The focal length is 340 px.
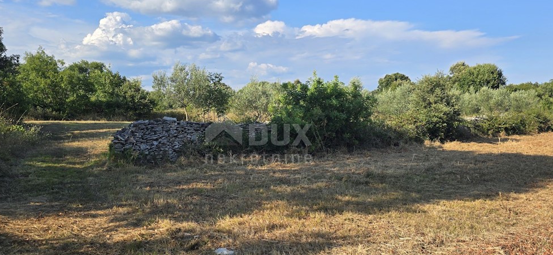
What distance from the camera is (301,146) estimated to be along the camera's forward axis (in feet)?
37.7

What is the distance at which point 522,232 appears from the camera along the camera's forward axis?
424 centimetres

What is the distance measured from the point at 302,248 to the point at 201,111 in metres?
20.7

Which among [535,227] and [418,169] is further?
[418,169]

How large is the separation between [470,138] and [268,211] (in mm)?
14361

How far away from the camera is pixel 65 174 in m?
7.45

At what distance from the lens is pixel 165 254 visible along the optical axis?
3402mm

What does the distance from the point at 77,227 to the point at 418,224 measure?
4.44 meters

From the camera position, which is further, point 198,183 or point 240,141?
point 240,141

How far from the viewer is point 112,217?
15.4ft

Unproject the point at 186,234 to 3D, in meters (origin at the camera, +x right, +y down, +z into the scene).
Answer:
(-1.10, 1.31, 4.03)

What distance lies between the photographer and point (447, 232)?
414 centimetres

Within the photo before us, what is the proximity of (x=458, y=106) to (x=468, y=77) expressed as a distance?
29875 millimetres

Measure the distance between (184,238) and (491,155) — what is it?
34.7ft

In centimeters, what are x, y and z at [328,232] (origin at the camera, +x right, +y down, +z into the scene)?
(64, 129, 415)

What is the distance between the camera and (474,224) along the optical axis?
446 cm

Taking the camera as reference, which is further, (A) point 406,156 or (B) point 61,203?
(A) point 406,156

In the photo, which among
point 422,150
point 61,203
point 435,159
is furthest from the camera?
point 422,150

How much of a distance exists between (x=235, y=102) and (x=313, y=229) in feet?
65.1

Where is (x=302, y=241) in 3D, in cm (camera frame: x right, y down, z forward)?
(29, 131, 384)

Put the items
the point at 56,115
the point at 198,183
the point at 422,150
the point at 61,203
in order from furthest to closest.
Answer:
the point at 56,115
the point at 422,150
the point at 198,183
the point at 61,203

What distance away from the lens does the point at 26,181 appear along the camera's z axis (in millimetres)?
6677

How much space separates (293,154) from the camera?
10952 millimetres
